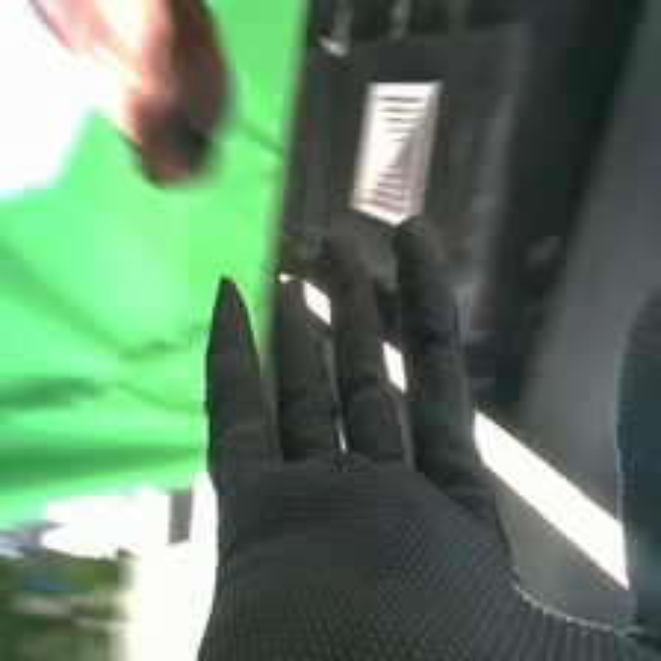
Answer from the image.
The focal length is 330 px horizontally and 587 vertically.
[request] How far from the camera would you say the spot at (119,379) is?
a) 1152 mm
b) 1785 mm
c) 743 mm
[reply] a
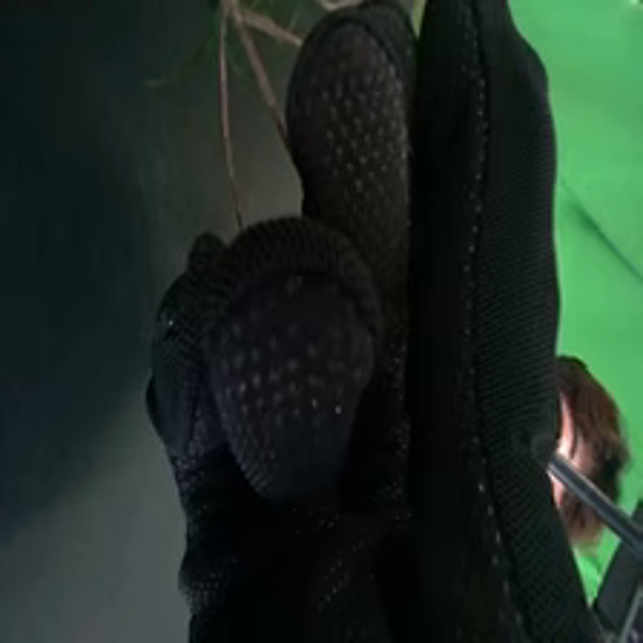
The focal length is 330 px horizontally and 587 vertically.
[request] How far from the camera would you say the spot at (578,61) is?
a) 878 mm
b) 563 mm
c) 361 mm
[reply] a
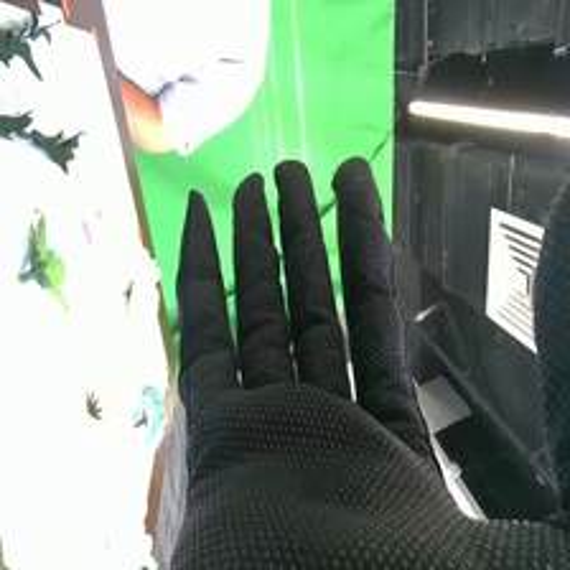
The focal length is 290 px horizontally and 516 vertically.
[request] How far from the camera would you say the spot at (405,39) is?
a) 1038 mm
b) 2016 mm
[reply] b
